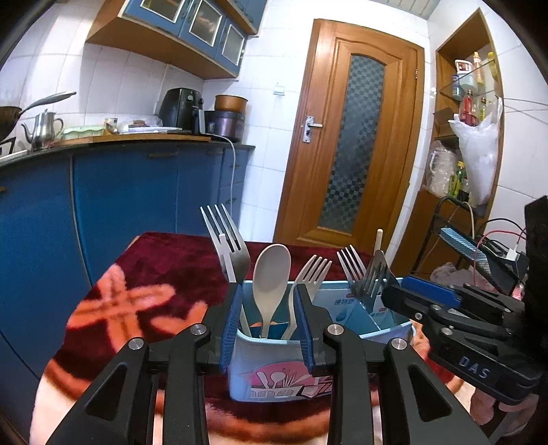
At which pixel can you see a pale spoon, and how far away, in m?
[270,274], 0.154 m

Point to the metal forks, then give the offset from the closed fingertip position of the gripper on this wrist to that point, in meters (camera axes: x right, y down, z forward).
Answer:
(362, 277), offset (0.087, 0.005, 0.050)

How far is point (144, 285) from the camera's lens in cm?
25.8

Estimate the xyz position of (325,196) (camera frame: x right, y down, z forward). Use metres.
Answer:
(0.372, -0.255, 1.365)

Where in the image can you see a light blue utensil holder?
(386, 329)

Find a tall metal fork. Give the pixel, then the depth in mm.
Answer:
(228,236), 155 mm

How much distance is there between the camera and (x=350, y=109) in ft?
3.69

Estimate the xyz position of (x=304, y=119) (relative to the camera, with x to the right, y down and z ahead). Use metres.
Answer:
(0.228, -0.735, 1.204)

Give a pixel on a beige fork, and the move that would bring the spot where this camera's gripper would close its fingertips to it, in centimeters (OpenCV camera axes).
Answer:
(313, 271), offset (3.5, -0.5, 3.5)

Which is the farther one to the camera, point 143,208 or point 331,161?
point 331,161

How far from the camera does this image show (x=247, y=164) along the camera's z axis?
1.50 m

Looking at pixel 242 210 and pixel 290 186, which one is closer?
pixel 290 186

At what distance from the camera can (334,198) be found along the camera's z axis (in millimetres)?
1369

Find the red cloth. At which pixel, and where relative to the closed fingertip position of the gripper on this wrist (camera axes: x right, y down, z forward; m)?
(154,267), offset (-0.184, 0.018, 0.171)

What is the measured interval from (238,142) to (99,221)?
1.13 metres

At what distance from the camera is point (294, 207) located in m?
1.43

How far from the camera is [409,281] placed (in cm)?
15.6

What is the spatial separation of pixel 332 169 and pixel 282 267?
1.28 meters

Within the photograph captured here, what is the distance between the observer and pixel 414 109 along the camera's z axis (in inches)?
39.71

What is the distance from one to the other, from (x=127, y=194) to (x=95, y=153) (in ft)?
0.63

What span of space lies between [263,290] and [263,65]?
64.89 inches

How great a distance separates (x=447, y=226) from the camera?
18.34 inches

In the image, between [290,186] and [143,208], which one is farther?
[290,186]
